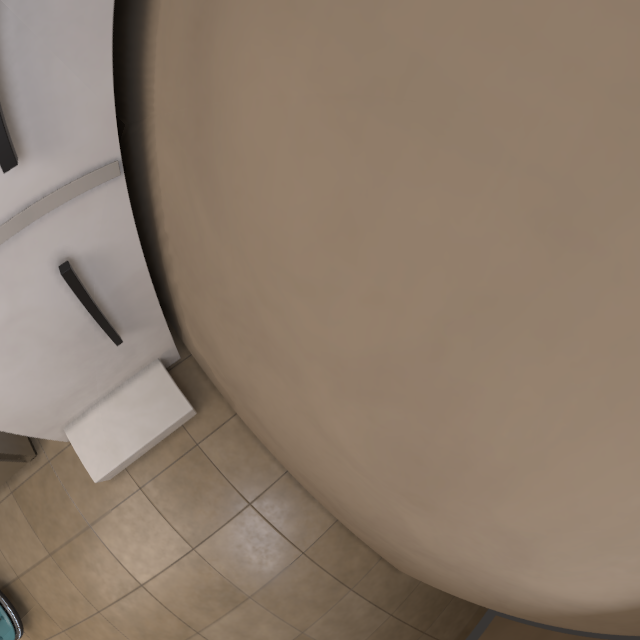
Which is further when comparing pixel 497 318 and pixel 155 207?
pixel 155 207

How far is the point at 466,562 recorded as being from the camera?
0.50 m

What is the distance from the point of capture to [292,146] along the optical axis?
23.3 cm

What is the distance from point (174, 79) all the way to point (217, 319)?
22.36 inches

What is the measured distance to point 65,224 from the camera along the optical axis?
1.427ft

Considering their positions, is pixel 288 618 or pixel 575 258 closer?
pixel 575 258

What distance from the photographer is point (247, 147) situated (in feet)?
0.90

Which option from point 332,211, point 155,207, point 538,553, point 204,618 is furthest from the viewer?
point 204,618

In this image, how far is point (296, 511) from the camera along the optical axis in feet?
4.65

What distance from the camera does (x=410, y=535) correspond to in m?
0.66

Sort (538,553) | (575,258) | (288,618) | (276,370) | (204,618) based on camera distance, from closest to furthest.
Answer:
(575,258) → (538,553) → (276,370) → (204,618) → (288,618)

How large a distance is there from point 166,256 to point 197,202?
464mm

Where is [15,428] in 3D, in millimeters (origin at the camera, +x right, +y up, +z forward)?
(-1268, -452, 650)

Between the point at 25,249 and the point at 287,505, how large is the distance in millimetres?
1670

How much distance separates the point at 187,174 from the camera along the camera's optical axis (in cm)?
41.3

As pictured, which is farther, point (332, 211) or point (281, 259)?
point (281, 259)

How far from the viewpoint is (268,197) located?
0.30 metres

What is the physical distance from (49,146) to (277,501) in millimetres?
1777

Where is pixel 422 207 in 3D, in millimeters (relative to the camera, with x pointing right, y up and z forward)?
(72, 79, 184)

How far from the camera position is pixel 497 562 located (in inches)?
15.11

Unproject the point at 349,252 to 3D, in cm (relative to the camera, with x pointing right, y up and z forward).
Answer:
(2.7, 6.3, 26.2)

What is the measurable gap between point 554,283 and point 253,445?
65.20 inches

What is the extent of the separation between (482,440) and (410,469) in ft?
0.64
